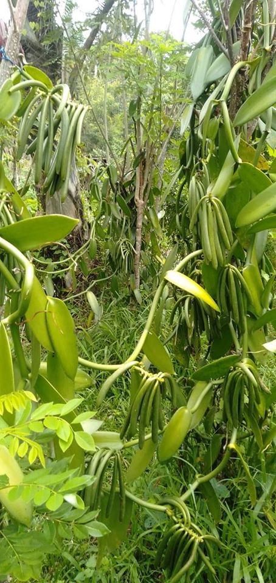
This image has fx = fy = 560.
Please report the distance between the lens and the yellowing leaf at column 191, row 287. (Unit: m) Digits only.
1.182

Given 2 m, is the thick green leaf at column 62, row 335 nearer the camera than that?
Yes

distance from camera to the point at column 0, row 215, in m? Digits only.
1.127

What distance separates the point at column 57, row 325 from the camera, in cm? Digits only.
105.2

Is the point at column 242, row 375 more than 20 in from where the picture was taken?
Yes

